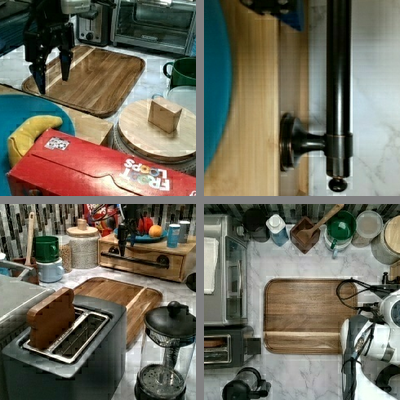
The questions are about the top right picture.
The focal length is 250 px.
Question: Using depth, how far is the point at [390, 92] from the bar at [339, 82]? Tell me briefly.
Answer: Just about 0.105m.

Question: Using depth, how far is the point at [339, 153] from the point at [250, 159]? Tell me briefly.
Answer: Just about 0.073m.

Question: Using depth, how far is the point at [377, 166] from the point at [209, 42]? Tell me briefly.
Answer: Just about 0.226m.

